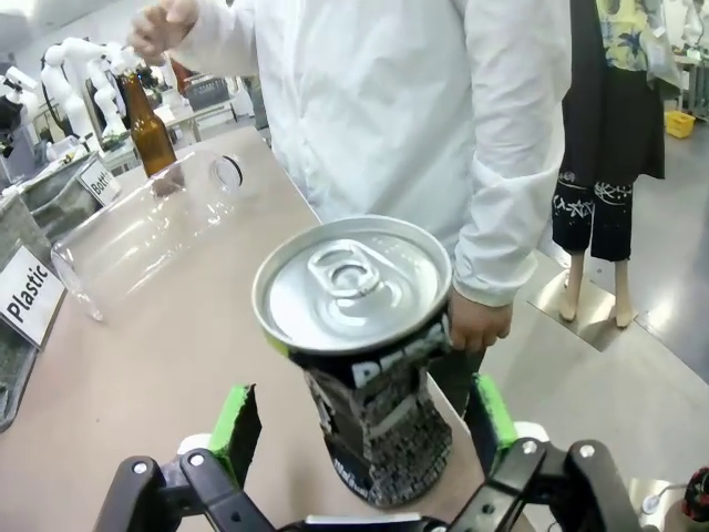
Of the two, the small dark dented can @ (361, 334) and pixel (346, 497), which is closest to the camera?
small dark dented can @ (361, 334)

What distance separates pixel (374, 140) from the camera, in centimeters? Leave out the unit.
40.4

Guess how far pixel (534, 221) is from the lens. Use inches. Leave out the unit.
14.8

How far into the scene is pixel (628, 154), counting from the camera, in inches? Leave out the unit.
37.2

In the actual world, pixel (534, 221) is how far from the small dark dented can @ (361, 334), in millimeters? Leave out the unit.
347

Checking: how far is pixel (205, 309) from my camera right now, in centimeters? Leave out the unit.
29.6

